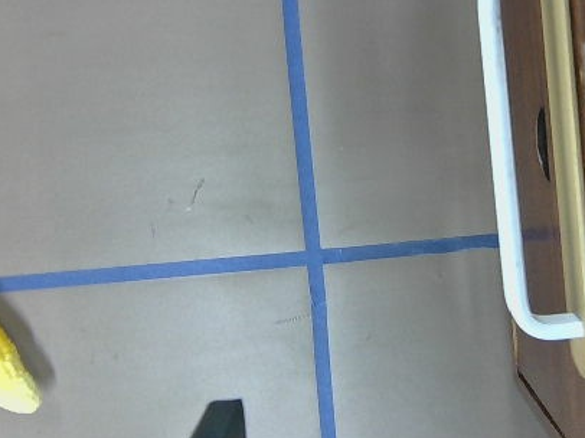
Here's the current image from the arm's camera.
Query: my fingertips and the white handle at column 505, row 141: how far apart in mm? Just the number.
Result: 149
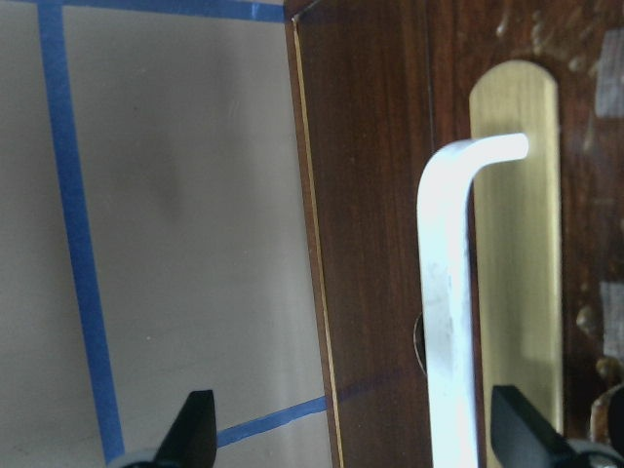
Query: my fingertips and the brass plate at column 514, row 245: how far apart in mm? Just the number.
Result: 76
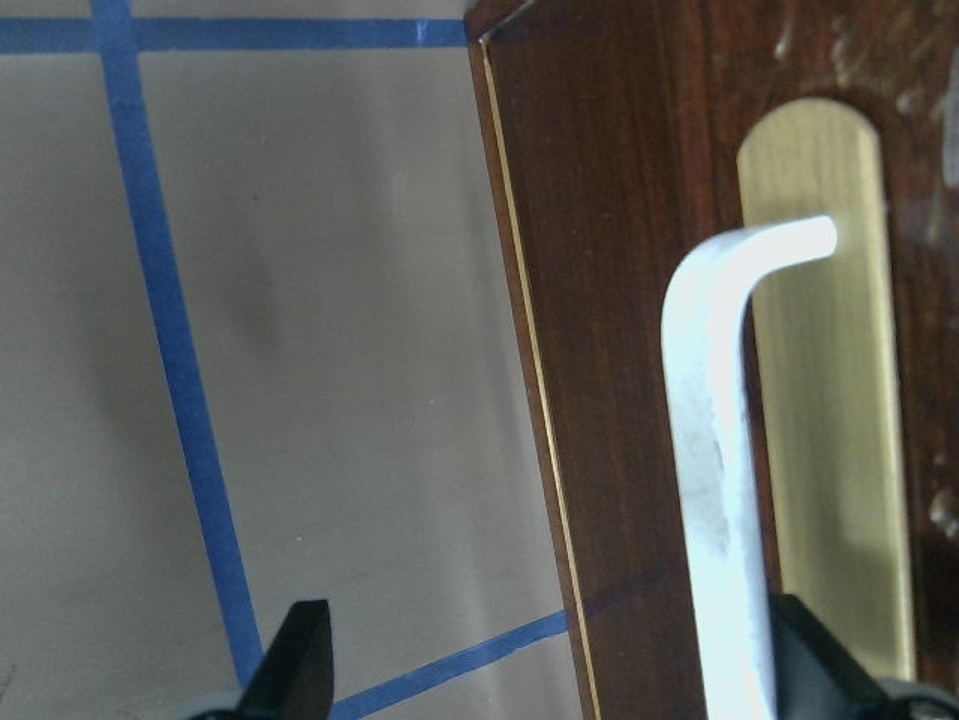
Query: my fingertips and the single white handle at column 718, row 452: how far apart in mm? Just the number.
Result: 60
